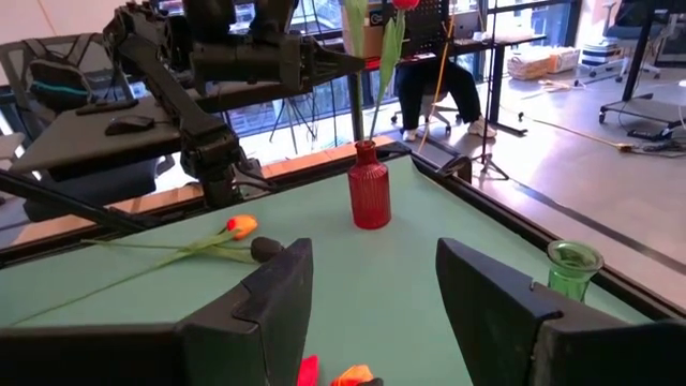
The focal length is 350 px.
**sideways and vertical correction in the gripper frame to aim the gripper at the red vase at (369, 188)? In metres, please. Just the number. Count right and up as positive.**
0.016, -0.112

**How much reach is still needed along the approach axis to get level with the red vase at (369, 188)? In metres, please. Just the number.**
0.369

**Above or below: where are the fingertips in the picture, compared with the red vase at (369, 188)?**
below

